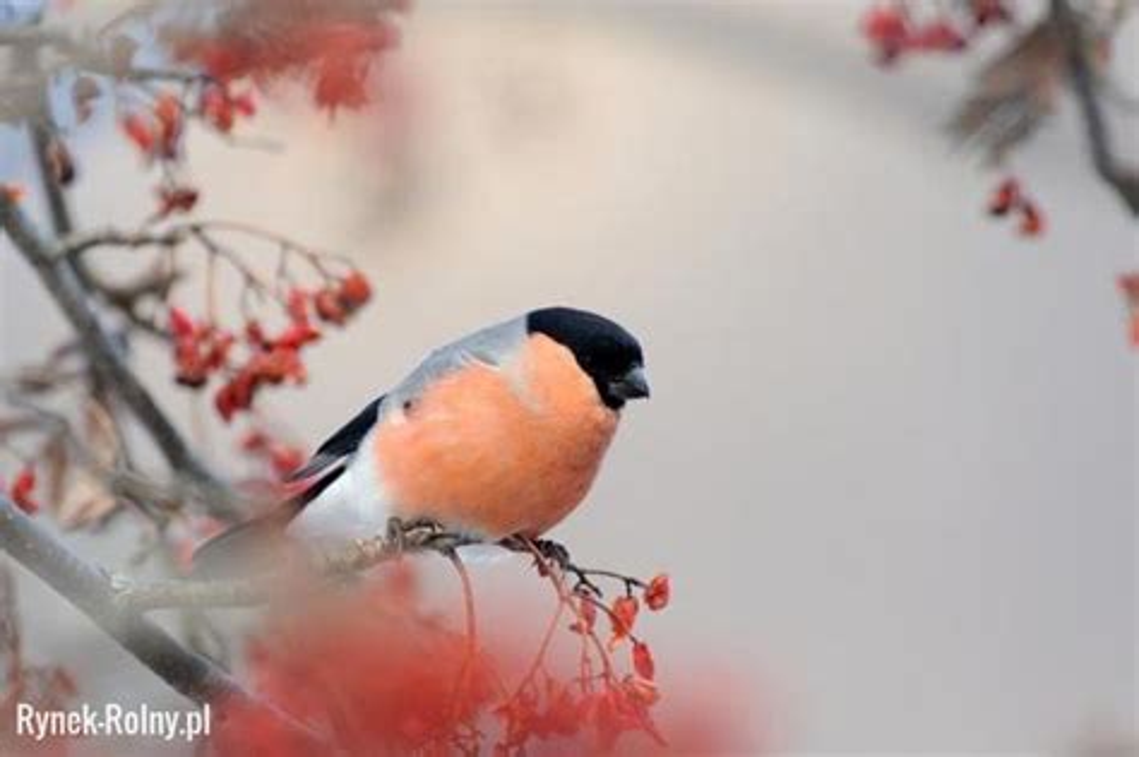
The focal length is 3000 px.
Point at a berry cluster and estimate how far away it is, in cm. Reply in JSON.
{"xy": [260, 344], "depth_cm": 88.4}
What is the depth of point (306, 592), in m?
0.81
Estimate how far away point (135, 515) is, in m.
0.88
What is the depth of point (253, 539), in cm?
87.4
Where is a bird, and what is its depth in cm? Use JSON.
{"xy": [464, 440], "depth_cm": 89.5}
